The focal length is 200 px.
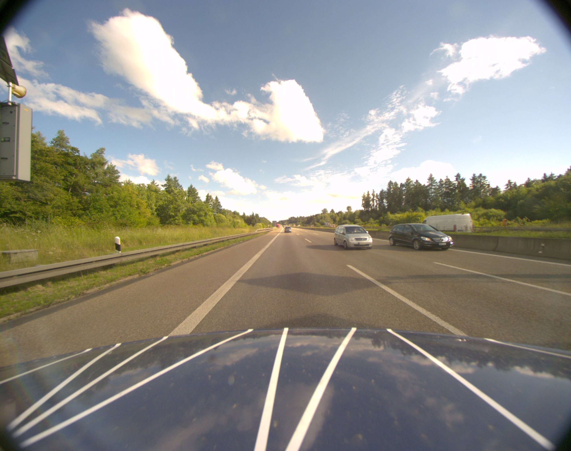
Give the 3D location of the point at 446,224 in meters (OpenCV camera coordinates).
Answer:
(18.48, -0.35, 23.13)

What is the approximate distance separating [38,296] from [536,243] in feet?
55.9

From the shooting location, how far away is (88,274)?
18.2 ft

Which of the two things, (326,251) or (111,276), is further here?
(326,251)

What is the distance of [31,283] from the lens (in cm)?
431

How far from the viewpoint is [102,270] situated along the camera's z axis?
5.96 metres

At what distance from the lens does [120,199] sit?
4871cm

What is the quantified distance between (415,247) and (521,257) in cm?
434

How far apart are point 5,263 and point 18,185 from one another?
2059 millimetres

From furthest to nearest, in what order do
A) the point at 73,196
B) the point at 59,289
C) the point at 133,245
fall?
the point at 73,196 > the point at 133,245 > the point at 59,289

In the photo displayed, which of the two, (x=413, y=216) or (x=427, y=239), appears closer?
(x=427, y=239)

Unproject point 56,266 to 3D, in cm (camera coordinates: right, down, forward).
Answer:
(-632, 107, 551)

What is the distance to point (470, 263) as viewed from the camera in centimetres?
806

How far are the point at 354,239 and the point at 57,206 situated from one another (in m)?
49.9

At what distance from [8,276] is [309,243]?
16.1 metres

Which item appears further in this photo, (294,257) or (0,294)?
(294,257)

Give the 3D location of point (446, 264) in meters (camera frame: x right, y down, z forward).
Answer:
(6.40, 1.46, 8.04)

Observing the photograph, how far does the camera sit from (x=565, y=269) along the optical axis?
22.1 feet

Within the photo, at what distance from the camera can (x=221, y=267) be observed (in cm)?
848

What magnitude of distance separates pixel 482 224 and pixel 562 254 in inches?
536

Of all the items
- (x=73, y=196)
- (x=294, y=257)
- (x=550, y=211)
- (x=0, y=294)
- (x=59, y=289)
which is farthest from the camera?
(x=73, y=196)

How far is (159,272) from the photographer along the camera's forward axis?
7.82 metres

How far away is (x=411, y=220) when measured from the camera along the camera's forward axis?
54300 mm
